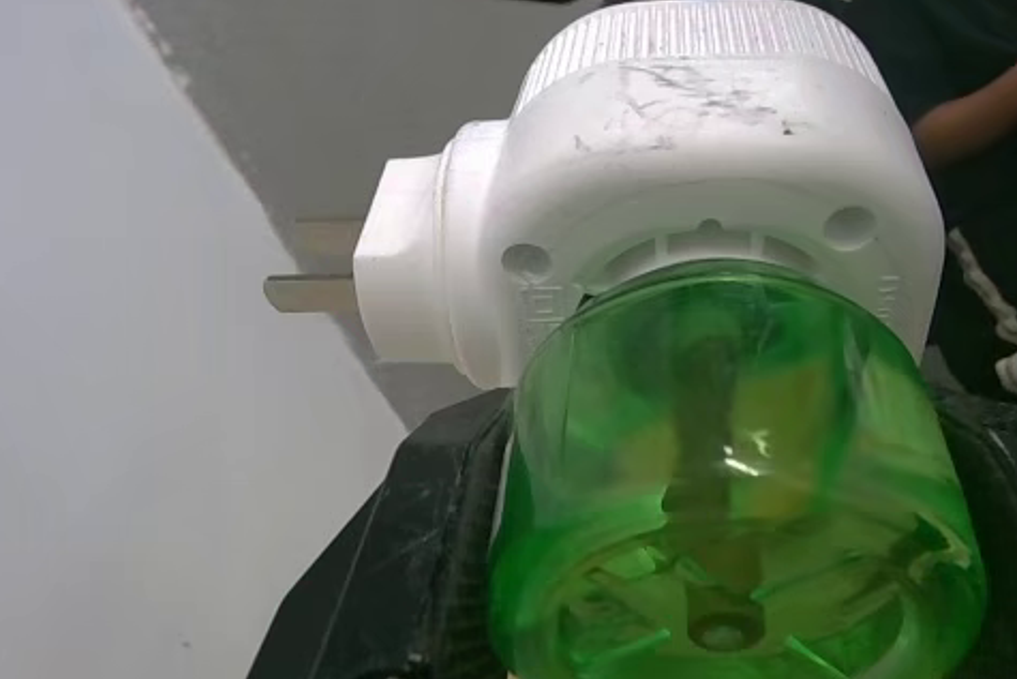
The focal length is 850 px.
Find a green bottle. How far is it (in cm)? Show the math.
Location: (735, 555)
Opposite edges: (504, 500), (962, 500)
Span in pixels = 962 - 504 = 458 px
Real span ≈ 3.8 cm
Depth = focal length · real span / span in pixels = 850 · 3.8 / 458 = 7.1 cm
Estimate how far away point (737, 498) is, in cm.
6.4
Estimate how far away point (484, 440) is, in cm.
8.0
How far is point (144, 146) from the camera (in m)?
0.503
